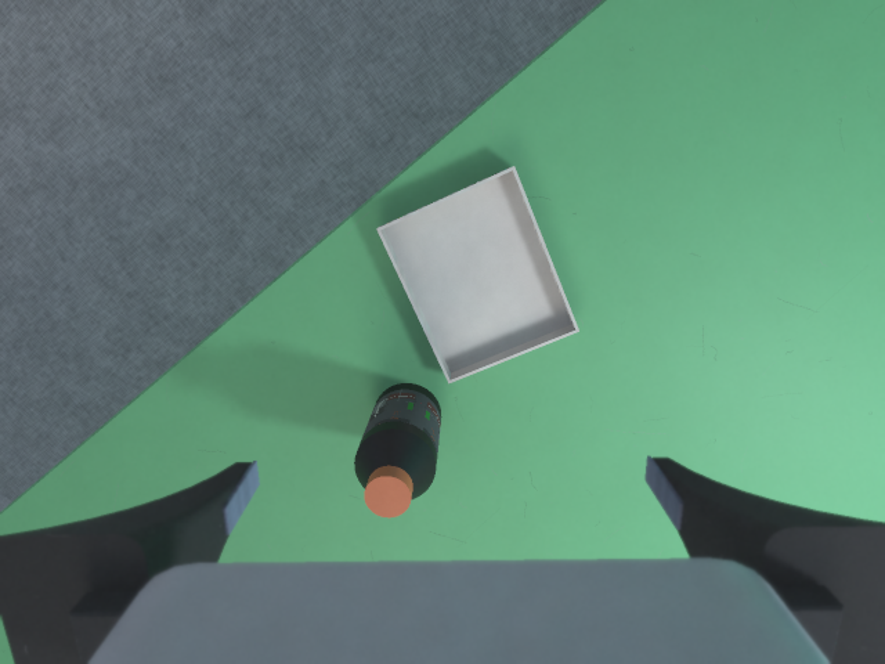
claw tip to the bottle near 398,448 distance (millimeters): 225
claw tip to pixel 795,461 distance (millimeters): 440
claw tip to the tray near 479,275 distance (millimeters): 295
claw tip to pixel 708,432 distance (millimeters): 386
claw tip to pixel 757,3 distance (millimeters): 406
